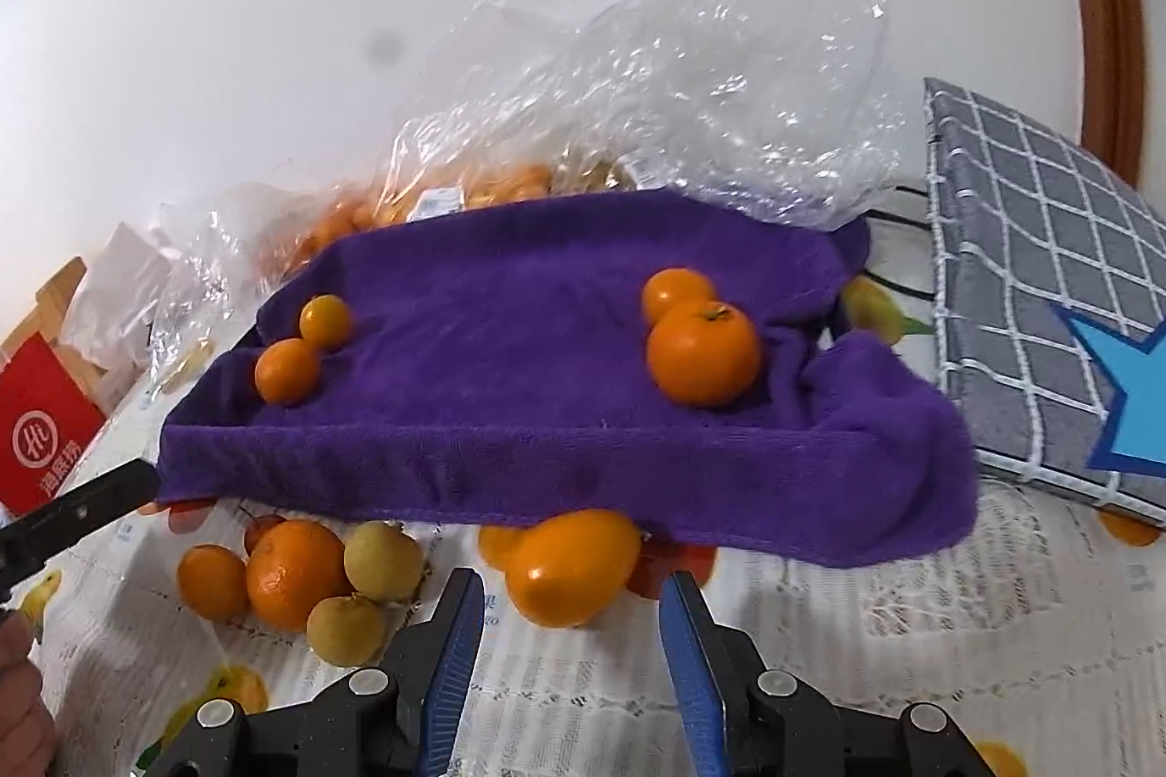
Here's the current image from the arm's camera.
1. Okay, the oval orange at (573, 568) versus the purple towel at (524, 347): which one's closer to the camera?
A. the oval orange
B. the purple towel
A. the oval orange
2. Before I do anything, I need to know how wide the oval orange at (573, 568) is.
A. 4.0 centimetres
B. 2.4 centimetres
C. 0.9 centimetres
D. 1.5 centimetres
A. 4.0 centimetres
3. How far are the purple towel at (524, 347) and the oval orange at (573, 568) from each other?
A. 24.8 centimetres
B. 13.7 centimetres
B. 13.7 centimetres
